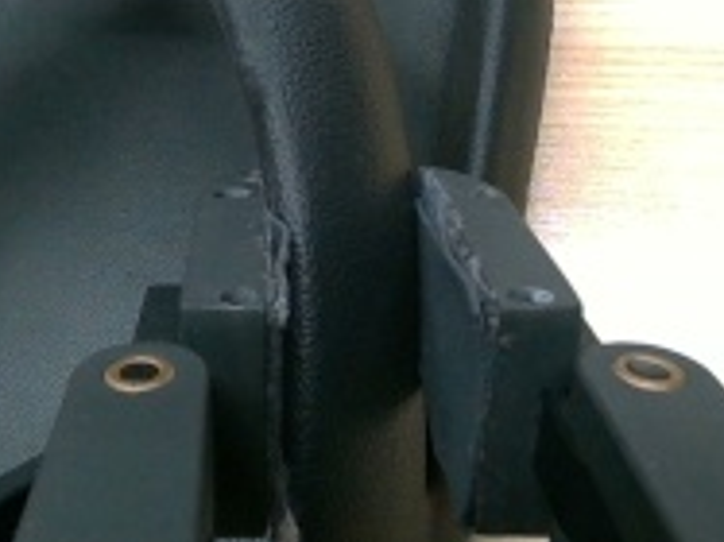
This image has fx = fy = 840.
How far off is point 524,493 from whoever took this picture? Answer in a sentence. The camera depth at point 524,493 is 82 millimeters.
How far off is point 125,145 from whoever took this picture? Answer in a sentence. The camera depth at point 125,145 is 152 millimeters.
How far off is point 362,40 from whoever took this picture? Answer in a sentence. The camera depth at point 362,40 is 89 millimeters.
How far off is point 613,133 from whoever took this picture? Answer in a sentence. The camera depth at point 613,133 is 150 millimeters.
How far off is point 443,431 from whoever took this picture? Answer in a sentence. The camera depth at point 443,431 is 87 millimeters.
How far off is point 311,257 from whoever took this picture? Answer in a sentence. The camera depth at point 311,257 is 84 millimeters.
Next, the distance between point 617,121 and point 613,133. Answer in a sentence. Measured point to point, point 617,121 and point 613,133 are 2 millimeters apart.
